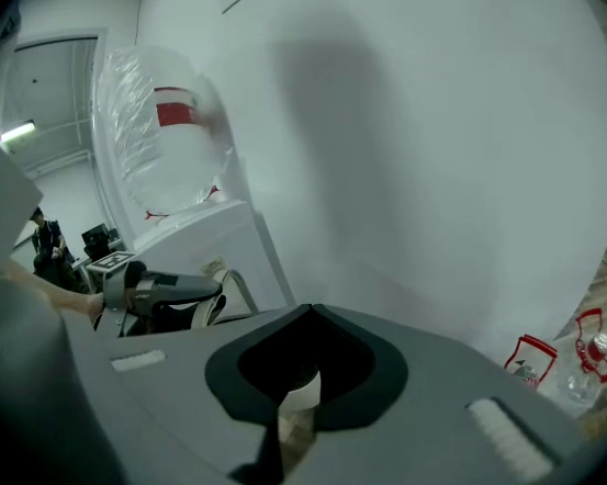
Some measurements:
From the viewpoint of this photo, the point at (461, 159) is 17.7 centimeters away.
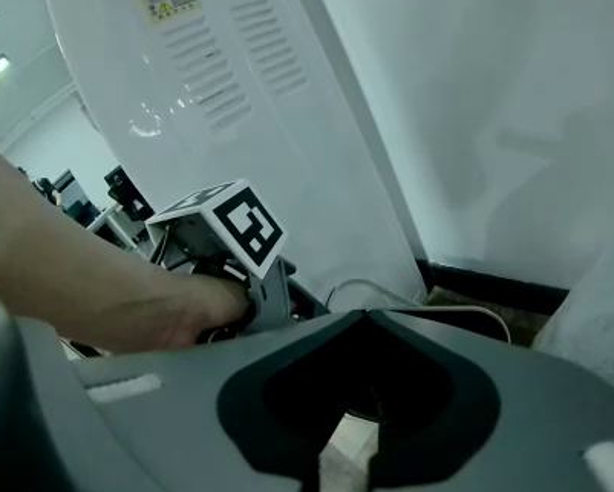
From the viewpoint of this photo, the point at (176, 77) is 18.8 centimeters away.
